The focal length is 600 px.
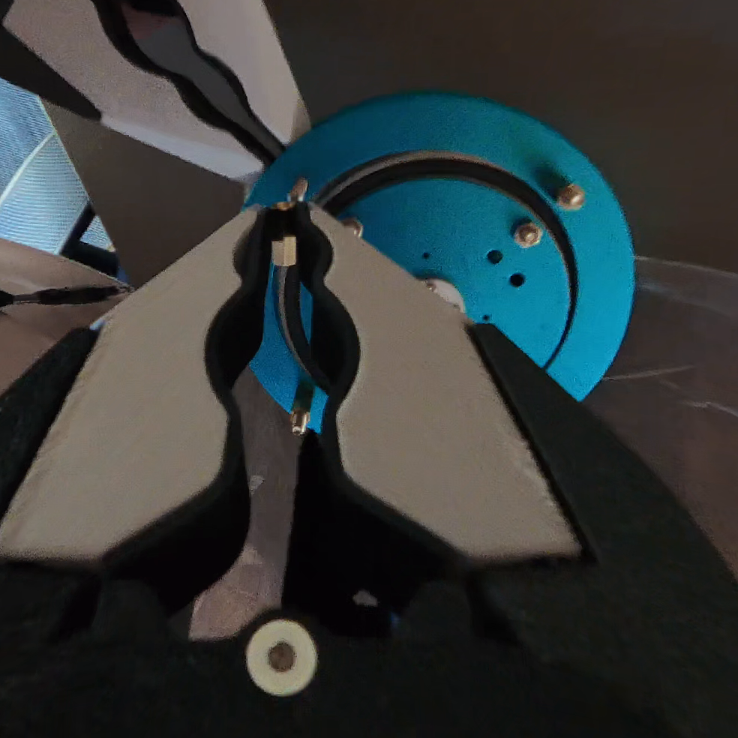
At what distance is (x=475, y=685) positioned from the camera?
56 millimetres

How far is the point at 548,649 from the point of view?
0.063m

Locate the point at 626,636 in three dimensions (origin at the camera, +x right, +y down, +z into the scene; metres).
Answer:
(0.023, 0.024, 0.065)

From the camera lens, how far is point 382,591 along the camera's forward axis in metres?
0.079

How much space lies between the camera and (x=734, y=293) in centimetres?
19.1

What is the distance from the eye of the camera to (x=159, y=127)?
162 mm

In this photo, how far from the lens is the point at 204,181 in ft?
0.859

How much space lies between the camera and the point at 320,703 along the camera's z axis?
0.054m

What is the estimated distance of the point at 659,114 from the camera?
0.189 m

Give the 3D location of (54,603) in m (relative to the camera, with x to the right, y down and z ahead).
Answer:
(-0.031, 0.022, 0.060)

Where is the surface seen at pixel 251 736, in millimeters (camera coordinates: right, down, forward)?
(-10, 28, 52)

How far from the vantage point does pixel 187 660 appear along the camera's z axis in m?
0.054
